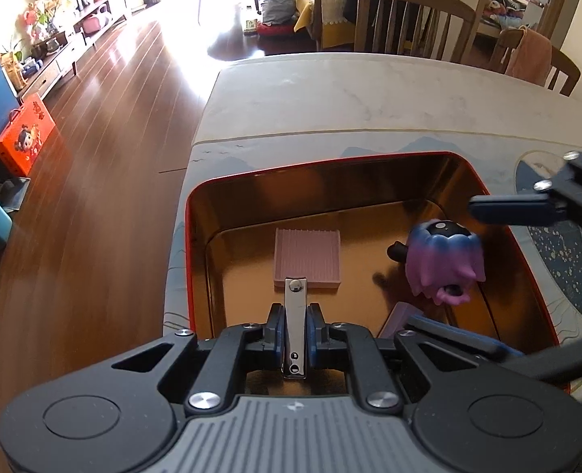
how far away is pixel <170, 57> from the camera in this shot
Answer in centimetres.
Around 193.5 cm.
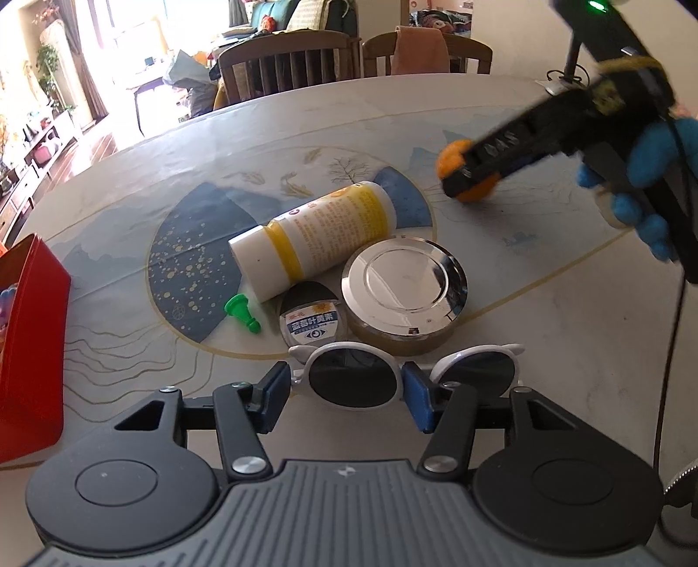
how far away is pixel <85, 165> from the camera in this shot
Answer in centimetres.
Around 218.7 cm.
